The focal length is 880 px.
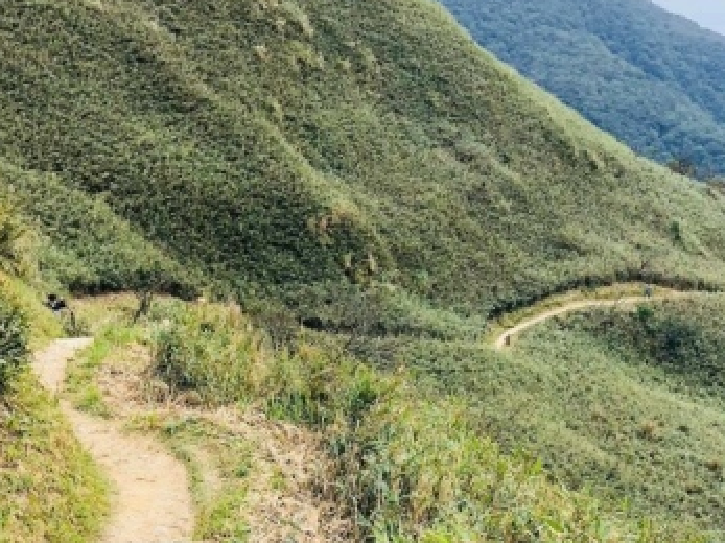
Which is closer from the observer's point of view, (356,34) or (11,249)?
(11,249)

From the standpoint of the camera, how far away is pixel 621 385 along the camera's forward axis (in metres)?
44.4

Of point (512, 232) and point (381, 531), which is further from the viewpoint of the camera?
point (512, 232)

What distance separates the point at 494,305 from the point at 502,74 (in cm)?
2557

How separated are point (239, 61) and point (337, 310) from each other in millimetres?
19129

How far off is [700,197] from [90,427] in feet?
238

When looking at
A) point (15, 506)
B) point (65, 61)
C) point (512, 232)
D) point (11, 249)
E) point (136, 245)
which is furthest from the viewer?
point (512, 232)

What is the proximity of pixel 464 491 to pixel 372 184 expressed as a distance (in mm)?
44939

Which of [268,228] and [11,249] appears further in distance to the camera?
[268,228]

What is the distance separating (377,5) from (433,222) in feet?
71.8

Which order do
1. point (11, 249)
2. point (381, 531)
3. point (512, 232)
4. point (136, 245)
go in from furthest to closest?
point (512, 232) > point (136, 245) > point (11, 249) > point (381, 531)

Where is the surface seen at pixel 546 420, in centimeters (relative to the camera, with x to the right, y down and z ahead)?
(793, 645, 3696)

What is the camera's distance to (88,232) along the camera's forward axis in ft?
127

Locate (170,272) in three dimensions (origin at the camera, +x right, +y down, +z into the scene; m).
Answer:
(-8.10, 0.09, 39.30)

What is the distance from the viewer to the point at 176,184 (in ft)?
147

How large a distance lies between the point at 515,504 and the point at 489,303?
4166 centimetres

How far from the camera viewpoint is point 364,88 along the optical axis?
2355 inches

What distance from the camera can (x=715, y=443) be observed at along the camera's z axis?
4038 cm

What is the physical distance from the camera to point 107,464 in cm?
1139

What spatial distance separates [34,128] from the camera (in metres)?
42.4

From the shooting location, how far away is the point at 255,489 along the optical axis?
9.86m

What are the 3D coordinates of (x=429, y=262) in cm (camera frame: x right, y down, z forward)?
(395, -52, 5079)

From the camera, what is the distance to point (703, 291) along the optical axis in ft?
188
